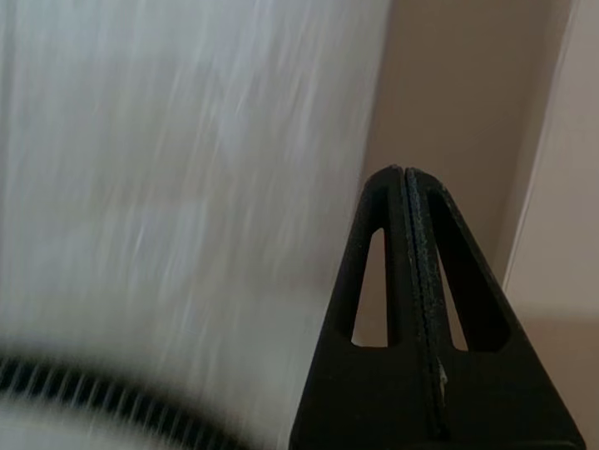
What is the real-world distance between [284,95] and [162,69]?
1.89 inches

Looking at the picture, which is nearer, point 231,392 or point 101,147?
point 101,147

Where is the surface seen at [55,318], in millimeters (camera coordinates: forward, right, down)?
(239, -102, 39)

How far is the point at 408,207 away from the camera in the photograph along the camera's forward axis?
10.5 cm

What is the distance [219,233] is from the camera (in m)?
0.239

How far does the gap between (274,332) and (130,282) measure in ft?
0.225

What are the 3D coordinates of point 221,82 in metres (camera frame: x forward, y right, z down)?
(0.218, -0.031, -0.057)

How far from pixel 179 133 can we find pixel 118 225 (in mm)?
46

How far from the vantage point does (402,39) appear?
0.724 feet

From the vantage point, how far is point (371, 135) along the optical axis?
9.23 inches

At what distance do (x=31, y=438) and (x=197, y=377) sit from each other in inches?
3.02

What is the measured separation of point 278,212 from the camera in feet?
0.787

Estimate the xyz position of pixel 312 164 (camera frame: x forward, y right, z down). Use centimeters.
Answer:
(23.5, 0.6, -2.6)

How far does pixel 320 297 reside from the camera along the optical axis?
25.7cm

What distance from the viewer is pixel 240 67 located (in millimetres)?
217

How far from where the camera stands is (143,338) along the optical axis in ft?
0.817

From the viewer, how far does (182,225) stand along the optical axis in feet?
0.771

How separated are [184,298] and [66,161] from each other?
2.94 inches

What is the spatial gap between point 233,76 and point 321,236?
80mm
